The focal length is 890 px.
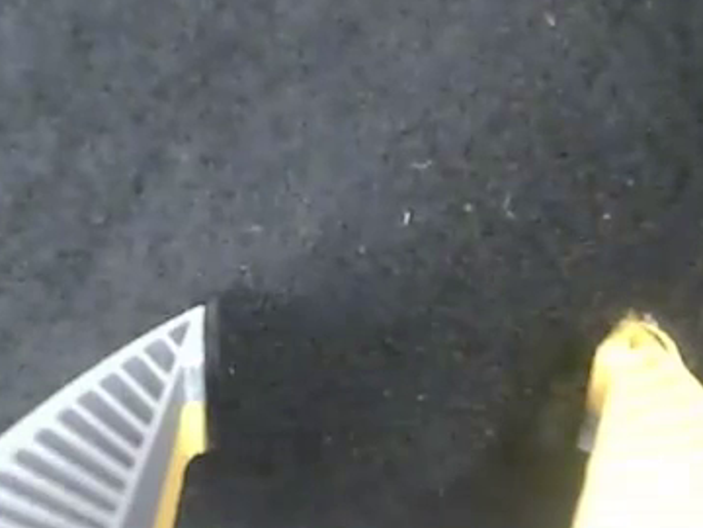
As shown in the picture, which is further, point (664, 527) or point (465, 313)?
point (465, 313)

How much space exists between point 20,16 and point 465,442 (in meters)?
0.087

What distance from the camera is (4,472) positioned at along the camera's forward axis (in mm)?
93

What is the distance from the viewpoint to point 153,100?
11.5 cm

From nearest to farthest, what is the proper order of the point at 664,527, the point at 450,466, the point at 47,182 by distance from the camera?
1. the point at 664,527
2. the point at 47,182
3. the point at 450,466

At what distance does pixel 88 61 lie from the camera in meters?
0.112

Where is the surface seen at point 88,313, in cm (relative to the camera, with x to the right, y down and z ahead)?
(-3.7, 0.7, 12.2)

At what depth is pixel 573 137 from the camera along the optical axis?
0.126 meters

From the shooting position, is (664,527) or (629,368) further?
(629,368)

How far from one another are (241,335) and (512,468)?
0.150ft

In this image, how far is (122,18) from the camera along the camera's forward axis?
111 mm

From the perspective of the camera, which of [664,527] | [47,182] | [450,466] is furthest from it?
[450,466]

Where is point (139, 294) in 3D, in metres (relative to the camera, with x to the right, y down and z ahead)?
(-0.029, 0.004, 0.122)

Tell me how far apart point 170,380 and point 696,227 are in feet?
0.250

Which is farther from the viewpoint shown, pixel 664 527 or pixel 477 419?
pixel 477 419

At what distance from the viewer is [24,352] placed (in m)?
0.122

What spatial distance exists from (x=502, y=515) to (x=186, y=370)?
0.057 meters

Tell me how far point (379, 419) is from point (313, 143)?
0.042 m

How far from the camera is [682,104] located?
12.7 cm

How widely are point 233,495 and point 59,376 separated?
31 mm

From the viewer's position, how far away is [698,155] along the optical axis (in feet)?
0.424

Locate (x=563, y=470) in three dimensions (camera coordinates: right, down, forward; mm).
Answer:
(31, 30, 139)

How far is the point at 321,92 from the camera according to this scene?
118 millimetres
